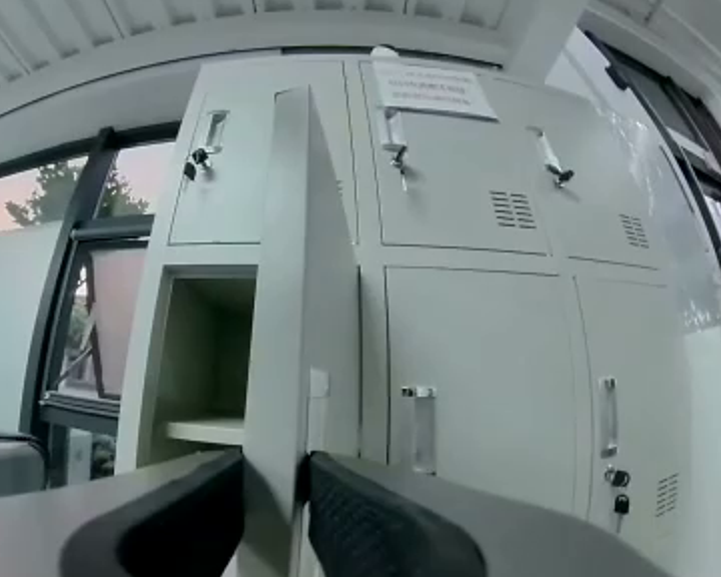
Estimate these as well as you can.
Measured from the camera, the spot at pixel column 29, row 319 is 88.4cm away.
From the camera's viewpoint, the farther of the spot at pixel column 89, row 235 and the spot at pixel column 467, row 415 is the spot at pixel column 89, row 235.
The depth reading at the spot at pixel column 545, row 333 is 38.6cm.
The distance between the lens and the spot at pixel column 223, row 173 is 40.3cm.
